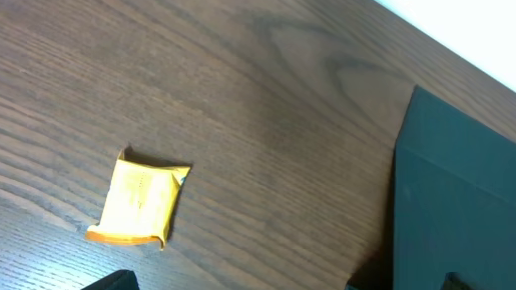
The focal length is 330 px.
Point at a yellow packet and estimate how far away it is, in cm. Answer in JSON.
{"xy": [144, 186], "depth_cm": 27.2}
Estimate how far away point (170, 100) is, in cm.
30.5
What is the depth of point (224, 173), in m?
0.32
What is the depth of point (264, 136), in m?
0.33
